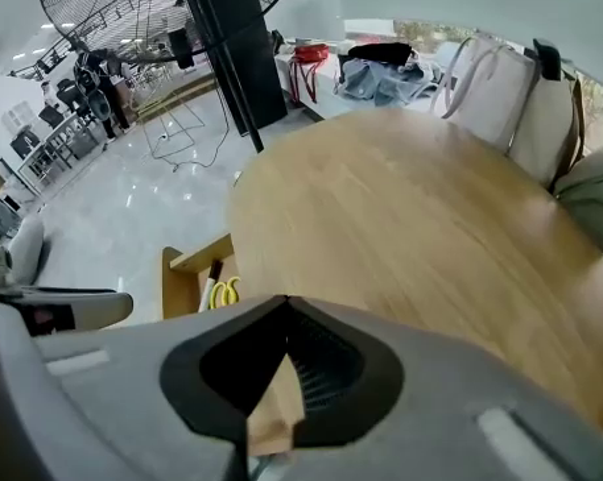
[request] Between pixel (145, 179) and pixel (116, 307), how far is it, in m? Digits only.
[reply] 1.693
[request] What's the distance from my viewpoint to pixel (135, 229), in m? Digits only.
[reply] 1.034
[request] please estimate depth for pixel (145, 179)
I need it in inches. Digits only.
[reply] 51.1
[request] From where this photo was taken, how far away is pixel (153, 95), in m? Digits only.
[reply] 2.162
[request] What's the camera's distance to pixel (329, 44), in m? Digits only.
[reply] 0.839
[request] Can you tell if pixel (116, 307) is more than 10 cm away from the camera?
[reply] yes
